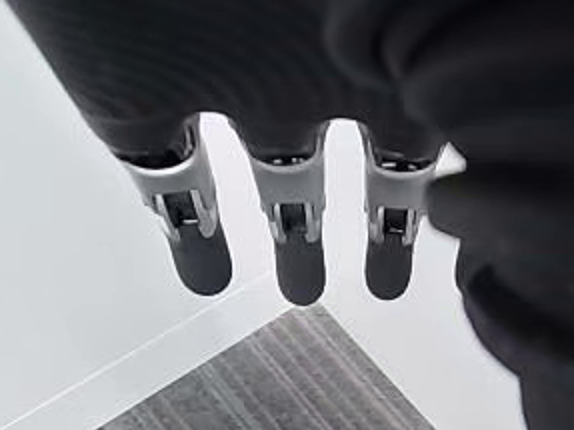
1. Using depth, how far is the surface at 397,409 from the surface at 139,101? (Unit: cm) Round it.
58 centimetres.
2. Please tell me the depth of the surface at 329,45 as seen from the camera. (Unit: cm) Round it.
8 centimetres.
3. Work out how far the surface at 139,101 is from the camera's viewpoint. (Unit: cm) Round it.
10 centimetres.
4. Let me know the depth of the surface at 427,393. (Unit: cm) Round it.
58 centimetres.
5. If I'm looking through this camera, how far away is the surface at 335,71? (Unit: cm) Round it.
9 centimetres.
6. What's the depth to the surface at 397,409? (Unit: cm) Round it.
62 centimetres.
7. what depth is the surface at 113,3 at
(Unit: cm) Round it.
8 centimetres.
